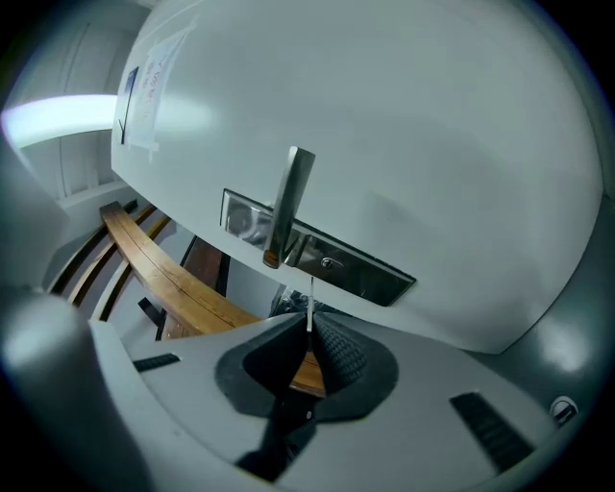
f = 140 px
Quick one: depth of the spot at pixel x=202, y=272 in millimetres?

~680 mm

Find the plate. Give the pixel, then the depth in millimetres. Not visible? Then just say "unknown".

x=356, y=270, 212 mm

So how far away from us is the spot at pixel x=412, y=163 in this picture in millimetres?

~137 mm

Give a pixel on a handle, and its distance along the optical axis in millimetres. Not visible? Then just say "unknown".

x=289, y=205, 126 mm

